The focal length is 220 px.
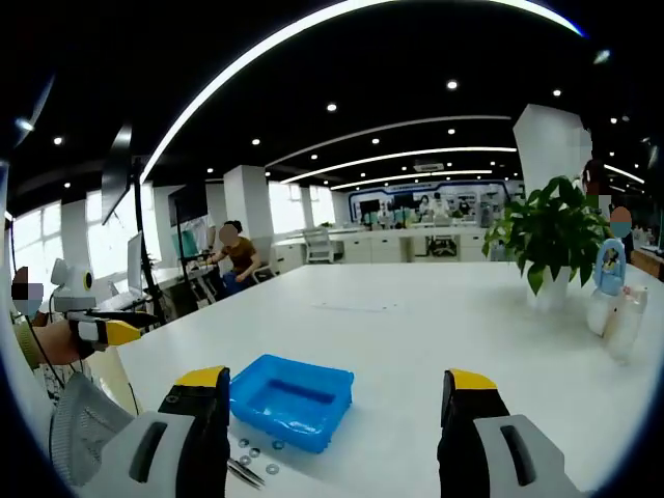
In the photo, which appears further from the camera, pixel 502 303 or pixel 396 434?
pixel 502 303

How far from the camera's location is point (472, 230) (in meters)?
2.259

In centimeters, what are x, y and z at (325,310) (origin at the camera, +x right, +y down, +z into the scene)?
(-3.0, 13.5, 64.8)

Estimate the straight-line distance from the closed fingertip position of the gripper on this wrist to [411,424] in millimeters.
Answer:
196

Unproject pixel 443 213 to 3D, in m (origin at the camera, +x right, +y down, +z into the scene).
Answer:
(2.667, -1.301, 4.824)

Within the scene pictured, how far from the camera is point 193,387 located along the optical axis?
0.097m

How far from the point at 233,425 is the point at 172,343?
15.88 inches

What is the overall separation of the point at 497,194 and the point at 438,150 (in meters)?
2.161

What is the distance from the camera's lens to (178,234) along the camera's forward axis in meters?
1.574

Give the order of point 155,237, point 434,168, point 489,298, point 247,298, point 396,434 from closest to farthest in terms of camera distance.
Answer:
point 396,434, point 489,298, point 247,298, point 155,237, point 434,168

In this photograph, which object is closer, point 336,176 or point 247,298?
point 247,298

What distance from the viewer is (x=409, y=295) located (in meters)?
0.677

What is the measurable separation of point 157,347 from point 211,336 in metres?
0.189

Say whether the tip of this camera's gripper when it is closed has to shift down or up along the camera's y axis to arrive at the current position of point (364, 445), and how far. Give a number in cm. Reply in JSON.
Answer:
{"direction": "down", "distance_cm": 15.7}

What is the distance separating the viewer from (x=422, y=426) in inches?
8.23

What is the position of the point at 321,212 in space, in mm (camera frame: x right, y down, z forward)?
(-359, -1360, 5417)

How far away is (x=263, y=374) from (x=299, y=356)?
0.104 m

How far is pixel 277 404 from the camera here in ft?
0.920

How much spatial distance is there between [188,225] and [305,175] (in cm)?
385.7

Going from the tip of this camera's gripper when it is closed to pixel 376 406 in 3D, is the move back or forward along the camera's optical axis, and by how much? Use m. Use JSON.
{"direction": "forward", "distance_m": 0.140}

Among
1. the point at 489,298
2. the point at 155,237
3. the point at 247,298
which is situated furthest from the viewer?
the point at 155,237

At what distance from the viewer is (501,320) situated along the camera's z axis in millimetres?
404

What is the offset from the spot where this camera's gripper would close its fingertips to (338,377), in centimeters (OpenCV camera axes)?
(0.1, 9.6, 15.7)

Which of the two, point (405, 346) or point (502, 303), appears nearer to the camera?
point (405, 346)

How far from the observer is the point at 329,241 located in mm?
3117

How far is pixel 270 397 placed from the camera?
0.968ft

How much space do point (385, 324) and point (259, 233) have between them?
4.104 meters
